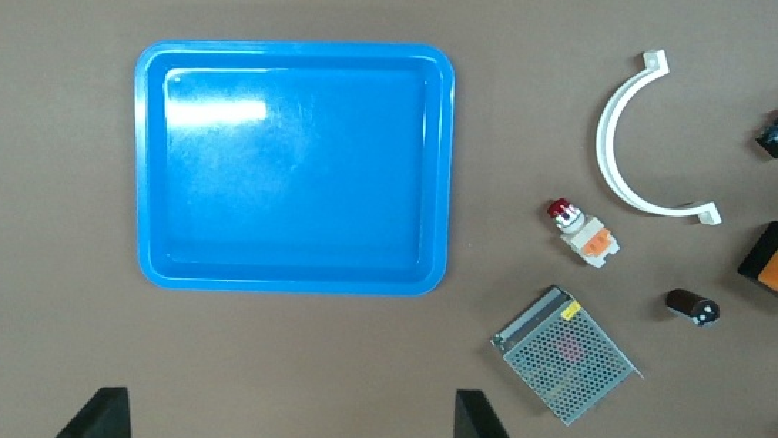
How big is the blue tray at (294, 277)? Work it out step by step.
Real span ≈ 33.6 cm
Edge pixels: (136, 166), (451, 169)
Span in pixels = √((451 - 136)² + (169 - 166)²) = 315 px
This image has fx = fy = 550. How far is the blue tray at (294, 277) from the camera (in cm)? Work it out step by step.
Distance from the camera = focal length · real span / span in pixels = 550 · 33.6 / 315 = 58.7 cm
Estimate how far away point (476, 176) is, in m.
0.611
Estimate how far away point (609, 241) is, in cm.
59.1
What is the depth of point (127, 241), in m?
0.628
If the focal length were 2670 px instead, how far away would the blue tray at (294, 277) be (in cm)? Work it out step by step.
Distance from the camera = focal length · real span / span in pixels = 2670 · 33.6 / 315 = 284.8 cm
